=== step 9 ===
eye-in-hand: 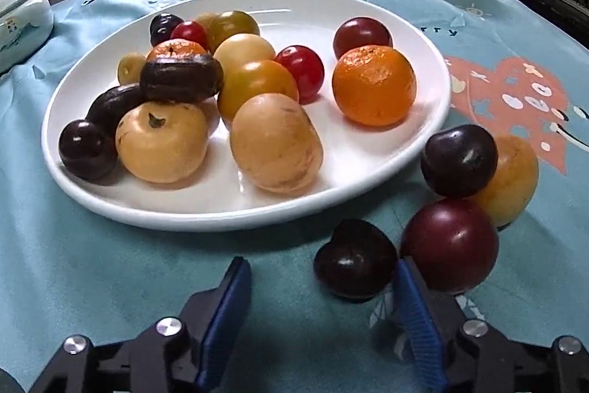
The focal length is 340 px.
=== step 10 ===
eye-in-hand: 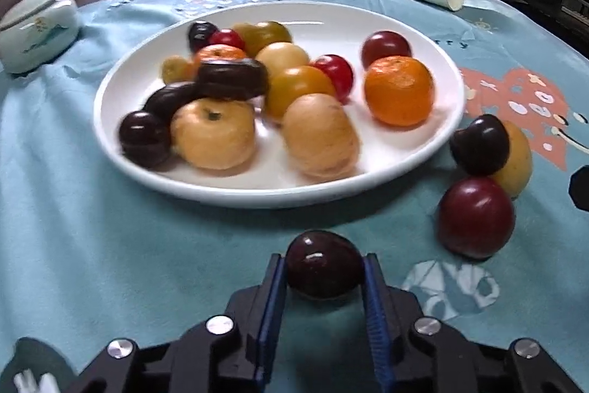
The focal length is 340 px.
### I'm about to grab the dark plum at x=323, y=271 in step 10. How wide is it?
About 0.028 metres, judging by the image.

